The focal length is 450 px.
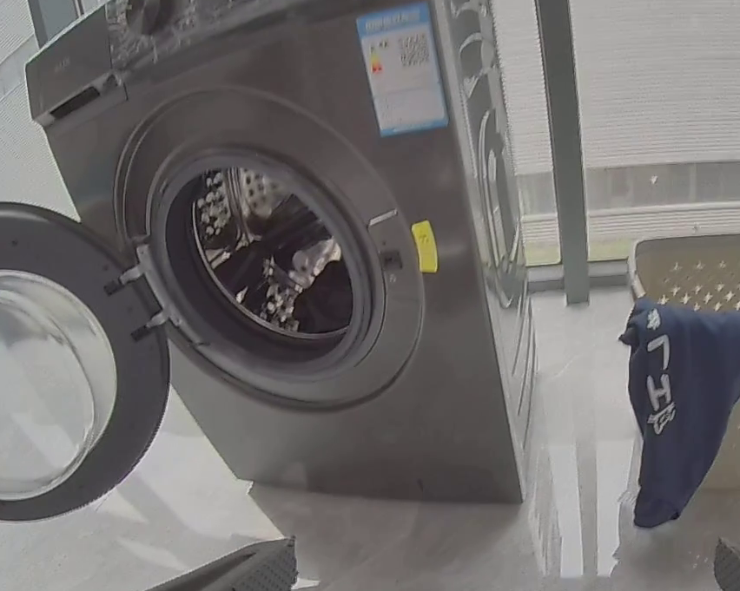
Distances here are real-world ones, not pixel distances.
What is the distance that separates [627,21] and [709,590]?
1.181m

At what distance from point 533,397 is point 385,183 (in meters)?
0.595

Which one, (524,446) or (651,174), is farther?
(651,174)

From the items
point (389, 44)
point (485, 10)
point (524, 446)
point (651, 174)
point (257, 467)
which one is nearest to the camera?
point (389, 44)

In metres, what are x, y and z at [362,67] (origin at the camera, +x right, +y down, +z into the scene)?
(-0.014, -0.210, 0.399)

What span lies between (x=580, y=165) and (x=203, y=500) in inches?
44.35

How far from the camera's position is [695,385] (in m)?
0.418

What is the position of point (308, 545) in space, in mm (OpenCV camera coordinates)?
(-126, 436, 749)

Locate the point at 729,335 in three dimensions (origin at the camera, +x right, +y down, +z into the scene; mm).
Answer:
(388, 42, 390)

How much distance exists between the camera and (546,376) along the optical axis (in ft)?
3.044

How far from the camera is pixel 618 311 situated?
1.044 metres

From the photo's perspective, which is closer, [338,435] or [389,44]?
[389,44]

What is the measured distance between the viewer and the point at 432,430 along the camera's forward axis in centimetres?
62.7

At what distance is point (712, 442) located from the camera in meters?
0.439

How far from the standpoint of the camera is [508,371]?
569 mm

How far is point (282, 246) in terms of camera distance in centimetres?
94.4

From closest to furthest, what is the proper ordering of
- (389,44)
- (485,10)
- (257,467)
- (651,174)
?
(389,44)
(485,10)
(257,467)
(651,174)

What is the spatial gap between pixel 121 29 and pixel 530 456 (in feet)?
2.891

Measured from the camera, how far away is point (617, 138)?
1.009 meters

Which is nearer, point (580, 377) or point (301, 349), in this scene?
point (301, 349)

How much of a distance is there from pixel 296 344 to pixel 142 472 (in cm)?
67.4

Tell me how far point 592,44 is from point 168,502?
1.441m

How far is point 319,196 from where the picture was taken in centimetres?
49.7
